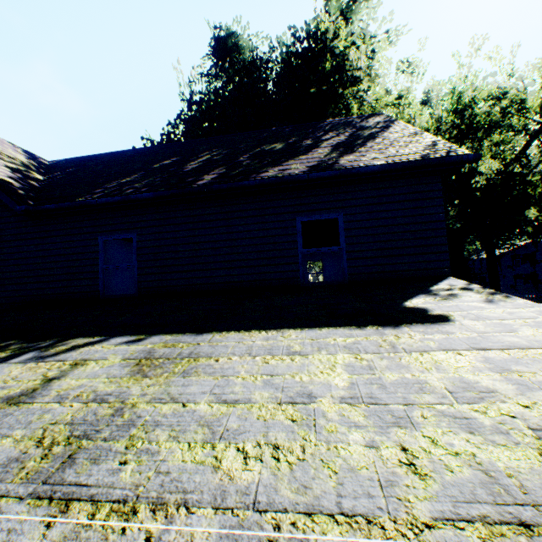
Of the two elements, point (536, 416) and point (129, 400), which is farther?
point (129, 400)

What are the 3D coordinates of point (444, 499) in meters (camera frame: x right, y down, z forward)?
(0.74, 0.97, 1.15)

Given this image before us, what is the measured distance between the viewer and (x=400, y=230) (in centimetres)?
584

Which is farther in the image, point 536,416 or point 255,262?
point 255,262

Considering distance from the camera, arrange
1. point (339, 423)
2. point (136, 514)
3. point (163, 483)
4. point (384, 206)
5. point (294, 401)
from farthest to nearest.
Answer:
1. point (384, 206)
2. point (294, 401)
3. point (339, 423)
4. point (163, 483)
5. point (136, 514)

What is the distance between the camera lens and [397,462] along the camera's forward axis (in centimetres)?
135

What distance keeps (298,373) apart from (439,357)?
4.03ft

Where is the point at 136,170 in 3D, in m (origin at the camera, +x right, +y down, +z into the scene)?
(-4.30, -3.21, 8.67)

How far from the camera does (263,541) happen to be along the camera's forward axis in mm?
1052

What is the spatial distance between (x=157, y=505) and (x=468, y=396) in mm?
1927

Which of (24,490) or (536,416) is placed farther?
(536,416)

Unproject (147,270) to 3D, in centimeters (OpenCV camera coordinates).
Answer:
(-302, -1, 664)

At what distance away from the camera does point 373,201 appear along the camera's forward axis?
596cm

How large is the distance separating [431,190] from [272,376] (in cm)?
556

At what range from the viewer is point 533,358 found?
7.21ft

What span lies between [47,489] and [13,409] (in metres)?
1.17

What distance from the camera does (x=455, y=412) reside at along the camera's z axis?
1.67m

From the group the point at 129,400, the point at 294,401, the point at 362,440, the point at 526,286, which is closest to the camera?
the point at 362,440

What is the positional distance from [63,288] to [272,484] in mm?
7811

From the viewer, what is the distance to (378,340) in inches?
111

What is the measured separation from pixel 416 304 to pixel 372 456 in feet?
9.99

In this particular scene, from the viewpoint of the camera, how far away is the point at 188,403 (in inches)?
78.9

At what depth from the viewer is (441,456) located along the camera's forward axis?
1.36 m
